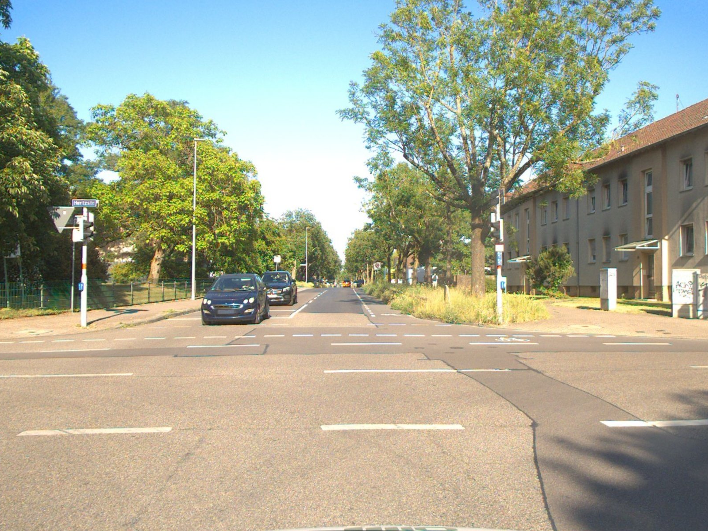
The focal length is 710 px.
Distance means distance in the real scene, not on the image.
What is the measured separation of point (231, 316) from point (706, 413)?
15.1 m

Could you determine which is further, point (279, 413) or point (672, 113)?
point (672, 113)

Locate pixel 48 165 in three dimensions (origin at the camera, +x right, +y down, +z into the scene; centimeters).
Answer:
(-916, -287, 2151)

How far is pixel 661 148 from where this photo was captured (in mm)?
33088

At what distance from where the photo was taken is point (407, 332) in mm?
18018

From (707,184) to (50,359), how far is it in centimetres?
2682

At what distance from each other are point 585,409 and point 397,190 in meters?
44.9

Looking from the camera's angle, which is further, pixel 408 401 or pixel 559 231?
pixel 559 231

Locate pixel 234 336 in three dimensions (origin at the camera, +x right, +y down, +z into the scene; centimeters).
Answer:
(-288, 161, 1725)

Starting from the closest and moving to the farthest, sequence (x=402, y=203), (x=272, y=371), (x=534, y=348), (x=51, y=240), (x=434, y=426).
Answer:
(x=434, y=426) < (x=272, y=371) < (x=534, y=348) < (x=51, y=240) < (x=402, y=203)

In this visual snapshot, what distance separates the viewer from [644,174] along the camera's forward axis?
115 feet

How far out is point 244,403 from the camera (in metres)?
8.23

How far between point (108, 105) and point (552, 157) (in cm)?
2850

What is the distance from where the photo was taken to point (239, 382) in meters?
9.97

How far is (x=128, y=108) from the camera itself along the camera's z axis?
137 feet

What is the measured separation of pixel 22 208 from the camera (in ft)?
71.2

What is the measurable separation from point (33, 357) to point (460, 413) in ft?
29.5

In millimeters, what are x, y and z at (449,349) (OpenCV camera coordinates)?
(1859, 1551, 13867)

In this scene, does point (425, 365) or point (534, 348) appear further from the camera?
point (534, 348)

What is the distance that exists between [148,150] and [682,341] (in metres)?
37.1

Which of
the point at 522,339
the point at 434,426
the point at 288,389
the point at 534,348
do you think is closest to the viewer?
the point at 434,426

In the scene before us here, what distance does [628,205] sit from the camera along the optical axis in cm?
3687

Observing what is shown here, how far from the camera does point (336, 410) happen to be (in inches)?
312
